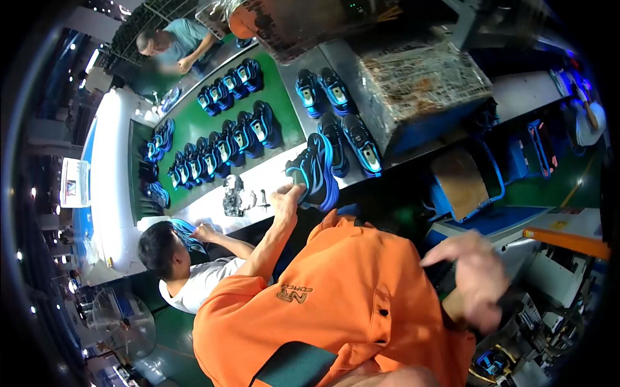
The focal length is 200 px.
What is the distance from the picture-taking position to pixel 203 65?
108.2 cm

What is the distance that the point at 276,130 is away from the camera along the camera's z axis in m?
0.879

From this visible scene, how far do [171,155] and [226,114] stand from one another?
23.05 inches

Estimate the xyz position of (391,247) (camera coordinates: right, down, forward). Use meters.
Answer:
(0.163, 0.101, 0.370)

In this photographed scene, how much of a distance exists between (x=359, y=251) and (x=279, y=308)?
7.55 inches

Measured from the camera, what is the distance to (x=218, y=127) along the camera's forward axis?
3.159 feet

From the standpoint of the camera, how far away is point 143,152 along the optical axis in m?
1.086

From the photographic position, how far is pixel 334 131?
705 millimetres

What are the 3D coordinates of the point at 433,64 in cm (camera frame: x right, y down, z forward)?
(27.8, -30.0, 31.1)

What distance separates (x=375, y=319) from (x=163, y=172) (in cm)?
156.4

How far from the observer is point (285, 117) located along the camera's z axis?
2.934 feet

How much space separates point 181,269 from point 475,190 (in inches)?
57.84

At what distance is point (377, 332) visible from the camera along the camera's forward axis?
17.5 centimetres

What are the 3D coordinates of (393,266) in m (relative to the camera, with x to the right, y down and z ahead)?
(0.145, 0.122, 0.311)

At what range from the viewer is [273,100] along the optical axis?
909 mm

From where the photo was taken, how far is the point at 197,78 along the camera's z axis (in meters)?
1.105
